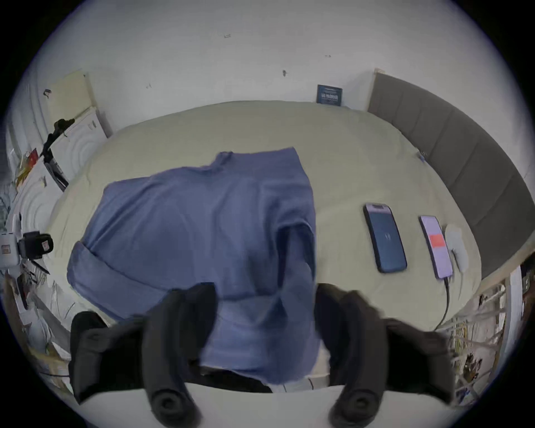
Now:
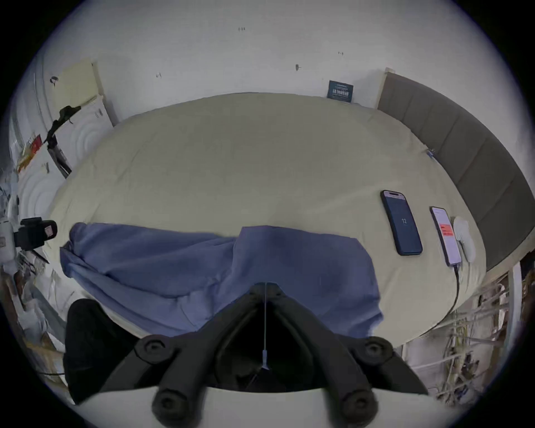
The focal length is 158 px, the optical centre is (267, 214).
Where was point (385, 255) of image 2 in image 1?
[363, 274]
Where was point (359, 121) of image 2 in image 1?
[347, 127]
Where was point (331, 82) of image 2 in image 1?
[319, 86]
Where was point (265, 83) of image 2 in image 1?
[253, 91]
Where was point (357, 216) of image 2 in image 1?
[336, 233]
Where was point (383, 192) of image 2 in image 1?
[366, 206]
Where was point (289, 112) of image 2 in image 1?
[275, 121]
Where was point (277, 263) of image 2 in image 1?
[249, 286]
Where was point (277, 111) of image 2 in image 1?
[262, 121]
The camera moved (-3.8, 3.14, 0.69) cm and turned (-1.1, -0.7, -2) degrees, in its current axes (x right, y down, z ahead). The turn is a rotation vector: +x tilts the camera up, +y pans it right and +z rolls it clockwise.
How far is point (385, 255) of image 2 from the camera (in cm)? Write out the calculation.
Match in image 1: (363, 274)
Lens distortion: too large to triangulate
Depth by eye ≈ 21.5 cm
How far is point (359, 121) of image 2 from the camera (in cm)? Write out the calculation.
Match in image 1: (347, 127)
Lens distortion: too large to triangulate
Depth by eye ≈ 51.2 cm
